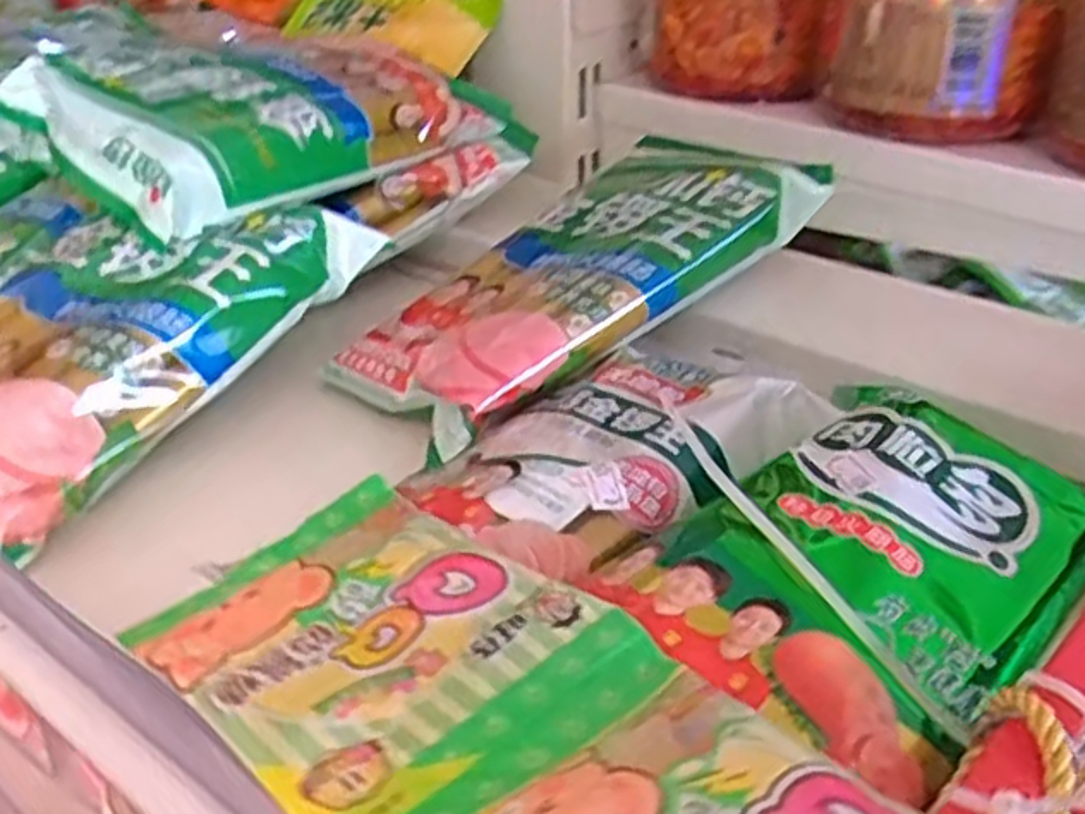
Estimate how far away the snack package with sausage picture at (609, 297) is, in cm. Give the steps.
Endpoints: (380, 410), (771, 161)
True size ~ 19.3 cm
Size in the image = sqrt((771 - 380)**2 + (410 - 161)**2) = 464 px
Focal length ~ 1040 px
Depth = focal length * true size / size in the image = 1040 * 19.3 / 464 = 43.3 cm
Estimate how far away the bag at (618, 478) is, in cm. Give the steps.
Endpoints: (399, 488), (836, 409)
True size ~ 15.5 cm
Size in the image = sqrt((836 - 399)**2 + (488 - 409)**2) = 444 px
Depth = focal length * true size / size in the image = 1040 * 15.5 / 444 = 36.3 cm
